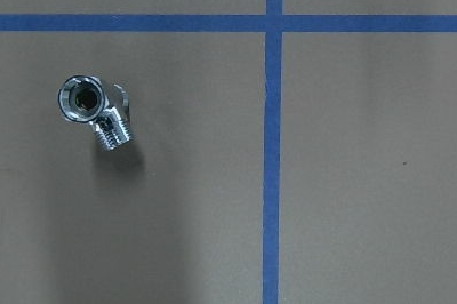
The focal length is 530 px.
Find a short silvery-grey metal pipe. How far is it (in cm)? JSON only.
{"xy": [95, 102], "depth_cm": 28.1}
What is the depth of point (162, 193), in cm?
32.9
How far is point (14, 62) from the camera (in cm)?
32.1
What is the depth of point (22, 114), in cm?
32.4
